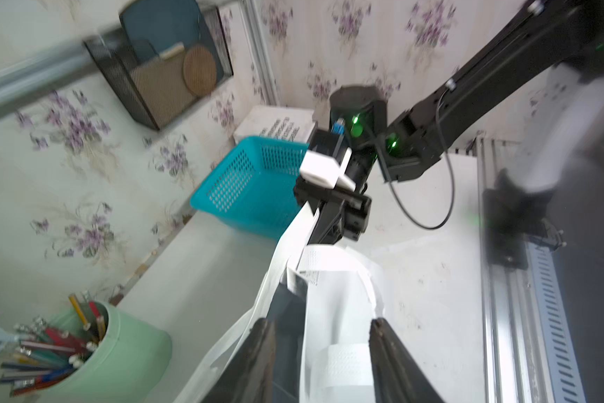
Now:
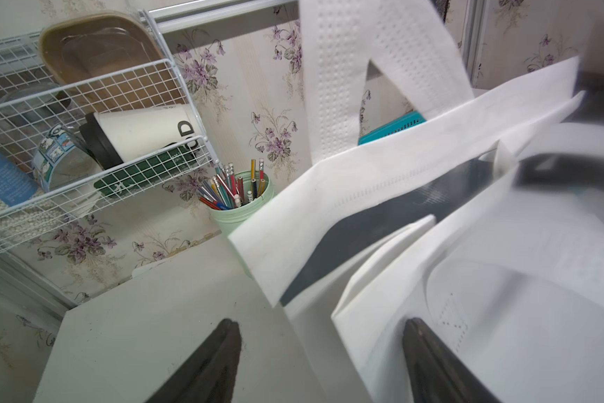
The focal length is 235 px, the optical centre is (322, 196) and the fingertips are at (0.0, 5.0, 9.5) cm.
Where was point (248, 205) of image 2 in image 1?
[94, 355]
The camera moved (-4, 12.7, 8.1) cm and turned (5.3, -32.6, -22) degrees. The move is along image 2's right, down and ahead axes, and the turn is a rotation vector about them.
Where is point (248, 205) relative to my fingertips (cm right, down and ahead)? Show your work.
Match in image 1: (94, 355)
Lens distortion: small, but non-square pixels can throw off triangulation
Depth ≈ 33.7 cm
Right of the camera = (x − centre x) × depth ÷ focal length = (248 − 322) × 33.7 ÷ 235 = -10.6 cm
Down from the camera = (y − centre y) × depth ÷ focal length = (205 − 196) × 33.7 ÷ 235 = 1.3 cm
From the fingertips = (right, down, depth) − fingertips = (-10.6, 1.3, 33.7) − (0.0, 5.0, 9.5) = (-10.6, -3.7, 24.2) cm
Between the fingers? no
